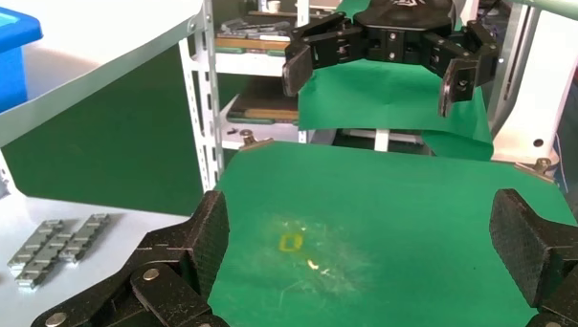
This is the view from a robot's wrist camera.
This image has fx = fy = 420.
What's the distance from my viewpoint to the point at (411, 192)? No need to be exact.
Close to 69 centimetres.

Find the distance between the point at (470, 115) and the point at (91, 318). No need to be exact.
~131 centimetres

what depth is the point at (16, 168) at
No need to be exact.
I'd say 224 centimetres.

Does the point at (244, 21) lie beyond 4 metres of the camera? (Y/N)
N.

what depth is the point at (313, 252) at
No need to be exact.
I'd say 57 centimetres.

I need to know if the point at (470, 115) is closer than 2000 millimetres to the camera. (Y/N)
Y.

